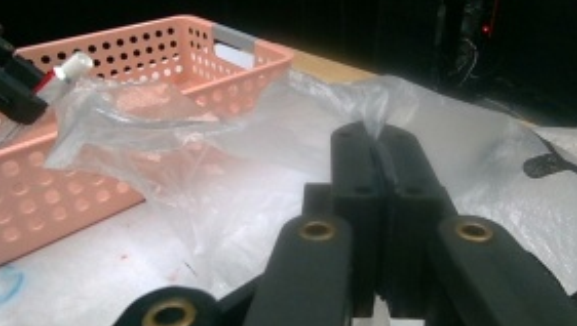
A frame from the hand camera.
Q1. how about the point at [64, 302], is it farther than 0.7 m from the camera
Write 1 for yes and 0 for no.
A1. 0

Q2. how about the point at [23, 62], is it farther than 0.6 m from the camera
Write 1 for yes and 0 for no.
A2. 0

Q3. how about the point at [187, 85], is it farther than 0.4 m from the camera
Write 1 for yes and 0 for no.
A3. 1

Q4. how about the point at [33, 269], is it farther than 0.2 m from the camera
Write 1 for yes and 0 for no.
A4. 1

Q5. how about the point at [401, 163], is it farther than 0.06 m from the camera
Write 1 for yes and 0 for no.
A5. 1

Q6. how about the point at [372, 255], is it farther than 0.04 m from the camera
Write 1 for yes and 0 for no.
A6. 1

